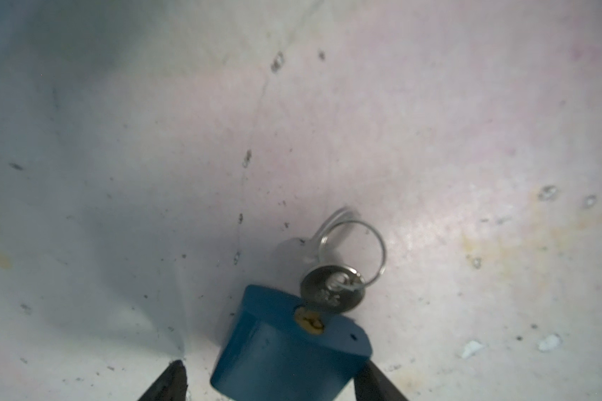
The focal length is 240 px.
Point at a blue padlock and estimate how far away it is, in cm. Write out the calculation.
Position in the image: (285, 369)
Opposite edges: (229, 335), (348, 381)
Size in the image = sqrt((348 - 229)^2 + (381 - 335)^2) = 128 px
Real size ≈ 4.2 cm
Distance = focal length * real size / size in the image = 240 * 4.2 / 128 = 7.9 cm
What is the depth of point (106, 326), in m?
0.10
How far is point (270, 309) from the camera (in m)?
0.08
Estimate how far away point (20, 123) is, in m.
0.07
